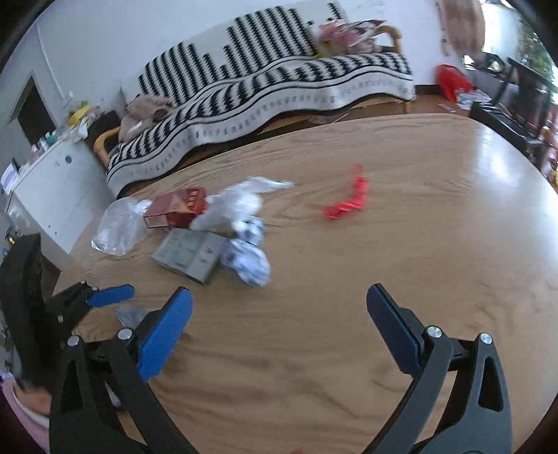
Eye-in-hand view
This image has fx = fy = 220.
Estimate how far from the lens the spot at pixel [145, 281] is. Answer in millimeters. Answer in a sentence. Relative to the camera, the spot at pixel [145, 281] sits at a depth of 242 millimeters.
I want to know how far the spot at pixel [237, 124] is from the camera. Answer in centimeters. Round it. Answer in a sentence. The estimated depth of the spot at pixel [237, 124] from the camera is 80 centimeters.
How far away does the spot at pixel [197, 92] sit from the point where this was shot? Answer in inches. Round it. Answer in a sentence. In camera coordinates, the spot at pixel [197, 92] has a depth of 42 inches.
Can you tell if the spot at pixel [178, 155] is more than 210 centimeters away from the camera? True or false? False
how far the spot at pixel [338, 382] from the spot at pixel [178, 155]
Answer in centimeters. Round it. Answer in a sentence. Measured point to point, the spot at pixel [338, 382] and the spot at pixel [178, 155] are 99 centimeters apart.
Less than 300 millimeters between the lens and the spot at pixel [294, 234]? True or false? True
